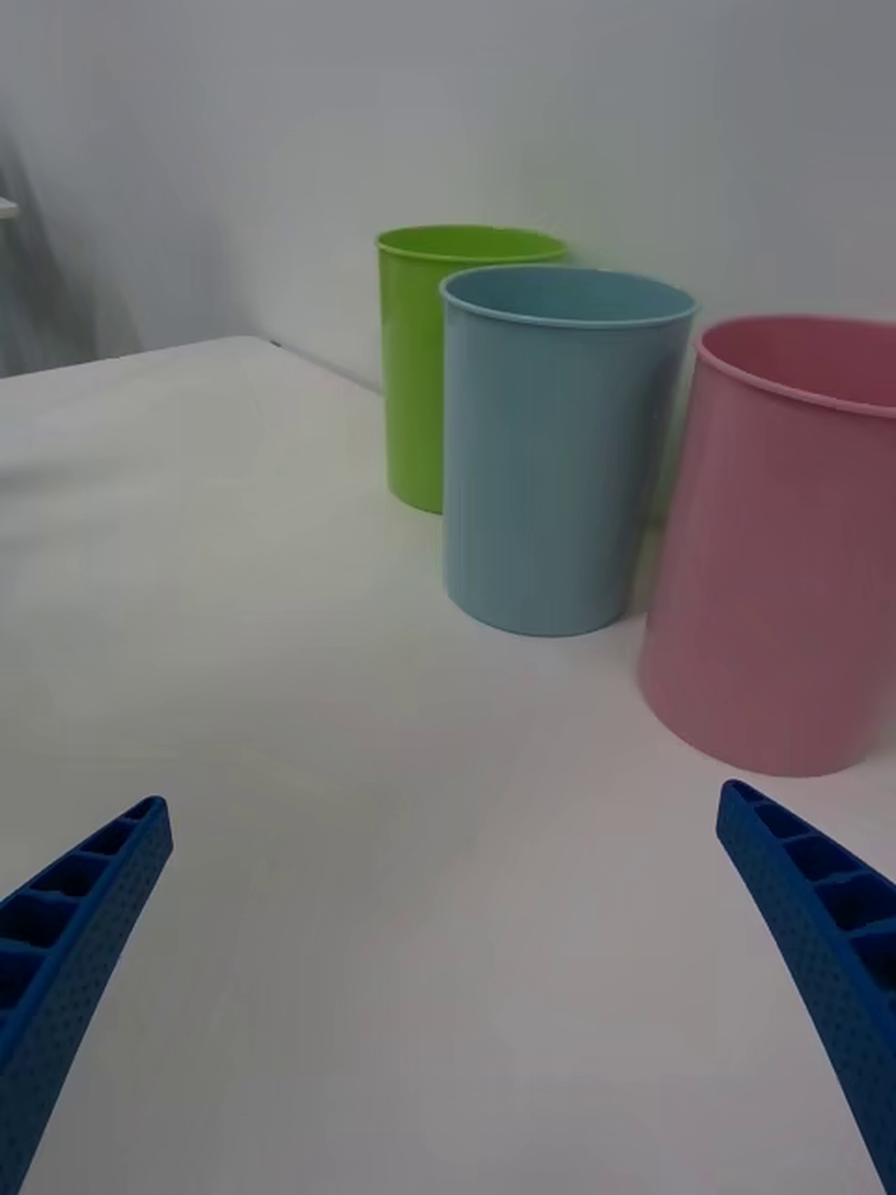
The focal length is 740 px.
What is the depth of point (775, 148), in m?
0.49
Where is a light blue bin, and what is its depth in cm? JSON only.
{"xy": [557, 458], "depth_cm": 45.6}
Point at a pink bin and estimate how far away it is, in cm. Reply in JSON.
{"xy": [786, 562], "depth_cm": 35.7}
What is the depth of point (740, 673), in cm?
40.4
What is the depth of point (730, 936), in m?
0.35
